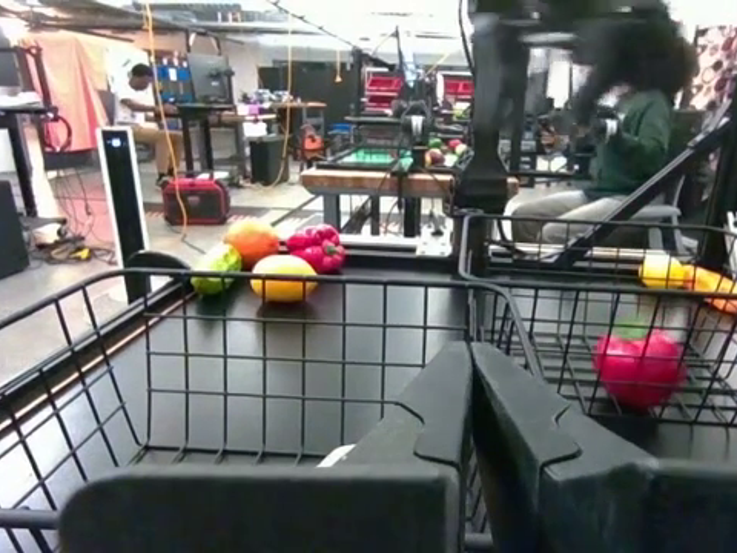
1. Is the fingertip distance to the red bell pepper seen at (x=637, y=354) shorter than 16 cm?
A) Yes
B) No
B) No
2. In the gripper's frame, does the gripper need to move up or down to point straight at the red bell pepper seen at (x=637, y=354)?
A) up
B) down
B) down
